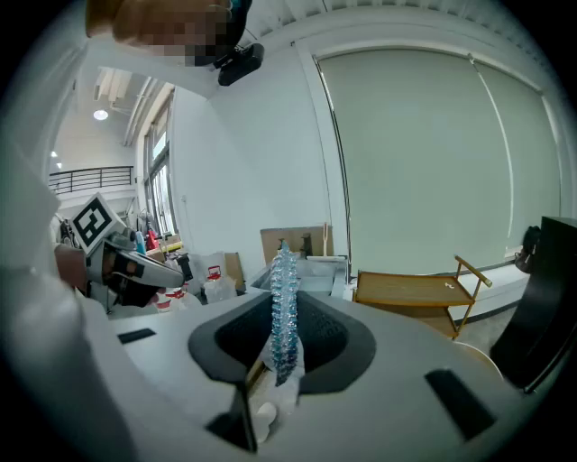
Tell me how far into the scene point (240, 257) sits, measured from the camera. About 1.39 meters.
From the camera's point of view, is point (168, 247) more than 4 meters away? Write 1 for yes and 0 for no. 0
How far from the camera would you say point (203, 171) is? About 1.42 meters.
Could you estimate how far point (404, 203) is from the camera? About 0.81 meters.
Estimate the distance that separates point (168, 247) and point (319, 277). About 2.37 meters.
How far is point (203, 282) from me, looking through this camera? About 1.42 meters.
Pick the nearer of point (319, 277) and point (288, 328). Point (288, 328).
